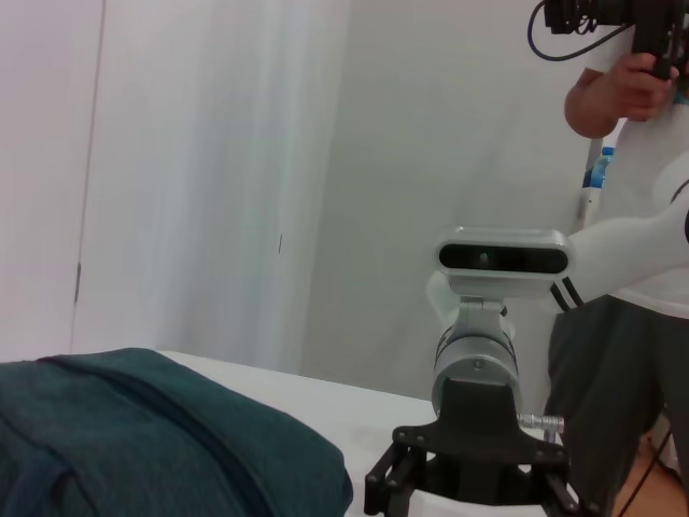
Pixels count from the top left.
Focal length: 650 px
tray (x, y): Not in view
the point at column 393, row 385 camera range (feet): 6.3
the point at column 432, row 167 distance to camera (feet): 6.1
sensor-to-person distance (feet): 4.1
the bag at column 140, row 442 z distance from camera (feet): 0.8
